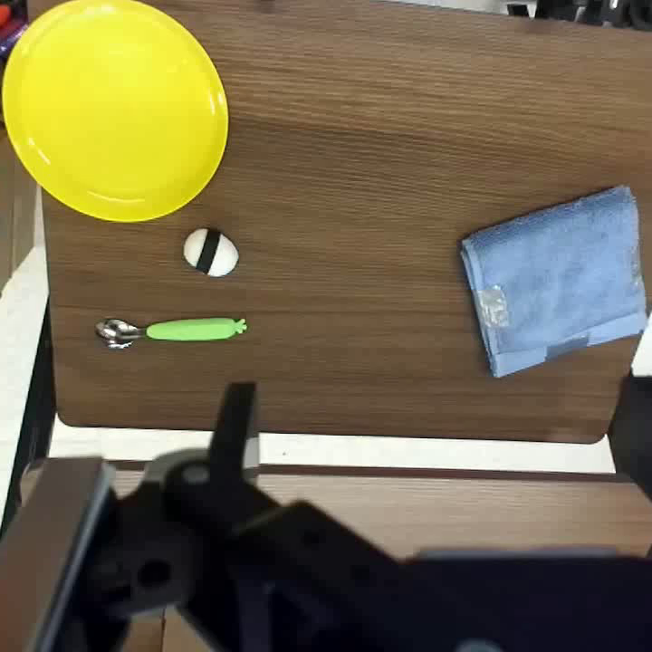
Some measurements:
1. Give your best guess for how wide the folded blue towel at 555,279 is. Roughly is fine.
7 in.
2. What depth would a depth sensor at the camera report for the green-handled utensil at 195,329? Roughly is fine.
26 in.
